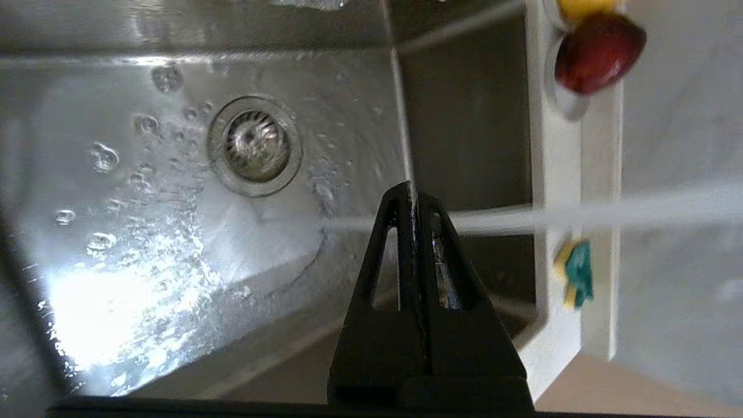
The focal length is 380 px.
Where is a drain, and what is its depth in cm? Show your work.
Position in the image: (253, 135)
Opposite edges: (242, 98), (266, 194)
Span in pixels = sqrt((266 - 242)^2 + (194 - 98)^2) = 99 px
Actual span: about 12.0 cm
Distance = focal length * actual span / span in pixels = 380 * 12.0 / 99 = 46.1 cm
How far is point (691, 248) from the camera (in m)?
0.481
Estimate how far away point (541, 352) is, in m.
0.487
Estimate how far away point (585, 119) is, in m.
0.525
